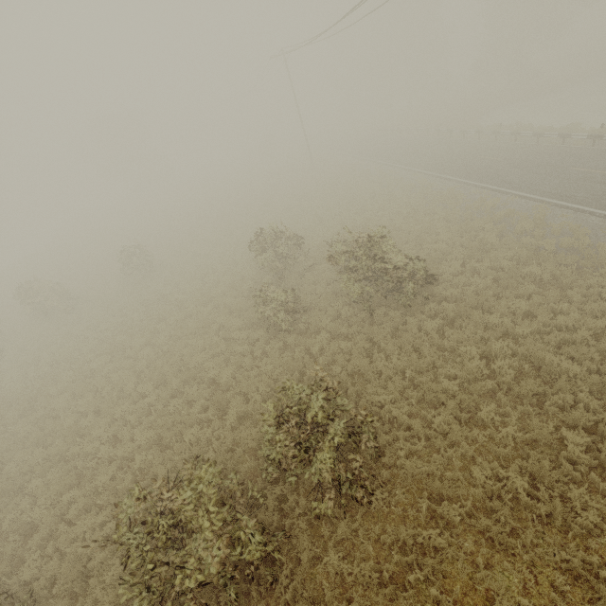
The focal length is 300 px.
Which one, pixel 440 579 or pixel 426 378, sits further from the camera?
pixel 426 378

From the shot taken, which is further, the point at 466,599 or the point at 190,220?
the point at 190,220

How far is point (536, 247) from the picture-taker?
13.3 metres

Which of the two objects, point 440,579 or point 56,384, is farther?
point 56,384

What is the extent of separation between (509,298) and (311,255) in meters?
10.7

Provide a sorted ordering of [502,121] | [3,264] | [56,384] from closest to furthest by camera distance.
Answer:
[56,384]
[502,121]
[3,264]

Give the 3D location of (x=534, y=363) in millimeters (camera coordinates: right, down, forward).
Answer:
(6787, 1763, 8883)

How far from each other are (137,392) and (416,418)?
11.0 m

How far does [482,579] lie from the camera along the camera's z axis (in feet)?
19.2

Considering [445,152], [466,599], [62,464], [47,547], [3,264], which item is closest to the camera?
[466,599]

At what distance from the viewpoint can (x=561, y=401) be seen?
773 centimetres

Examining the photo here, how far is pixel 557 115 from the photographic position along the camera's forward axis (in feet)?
95.3

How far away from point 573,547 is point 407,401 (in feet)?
14.0

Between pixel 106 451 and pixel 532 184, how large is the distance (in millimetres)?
24569

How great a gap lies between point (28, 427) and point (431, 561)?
15.6 m

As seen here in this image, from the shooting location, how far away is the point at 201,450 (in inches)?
380

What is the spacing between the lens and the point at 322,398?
6871mm

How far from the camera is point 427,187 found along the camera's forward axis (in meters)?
21.5

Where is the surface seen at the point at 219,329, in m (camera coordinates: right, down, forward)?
(-4.29, 1.33, 15.50)

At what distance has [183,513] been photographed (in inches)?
223

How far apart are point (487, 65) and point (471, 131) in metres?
22.6

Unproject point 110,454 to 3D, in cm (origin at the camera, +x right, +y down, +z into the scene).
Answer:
(-671, 529, 1055)
